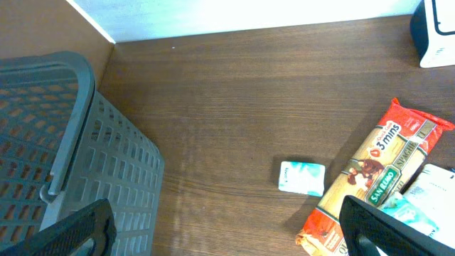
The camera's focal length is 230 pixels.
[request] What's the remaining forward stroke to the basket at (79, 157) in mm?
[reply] 133
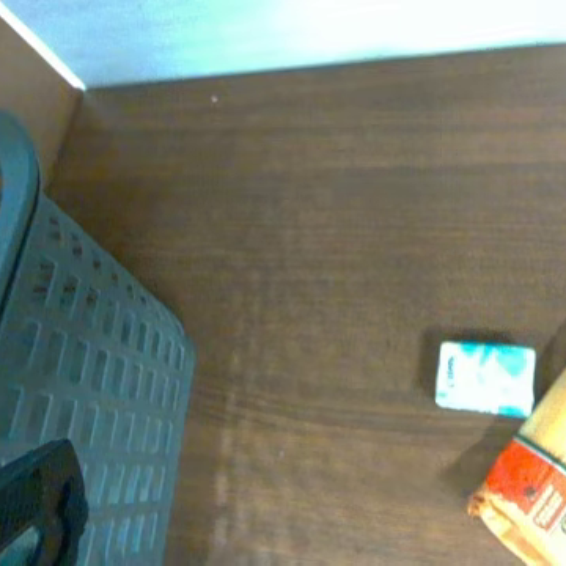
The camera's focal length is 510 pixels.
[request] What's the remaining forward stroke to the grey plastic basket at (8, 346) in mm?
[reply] 140
